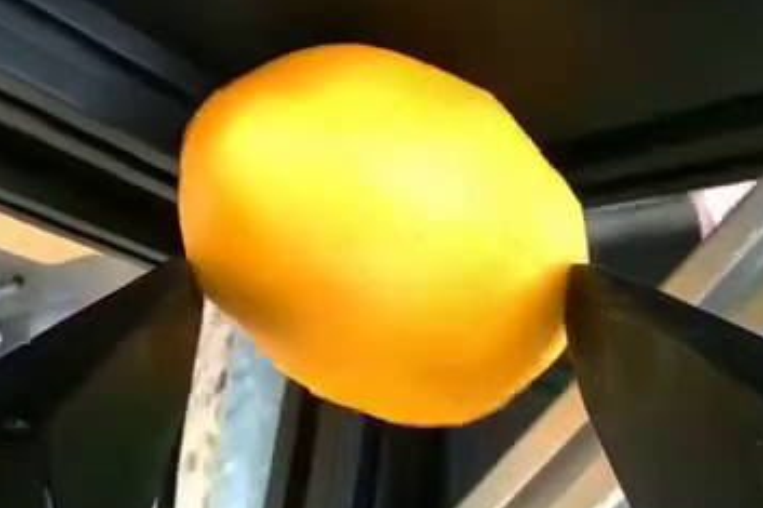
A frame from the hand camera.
the yellow lemon lateral offset from jaws:
right: 0.002 meters
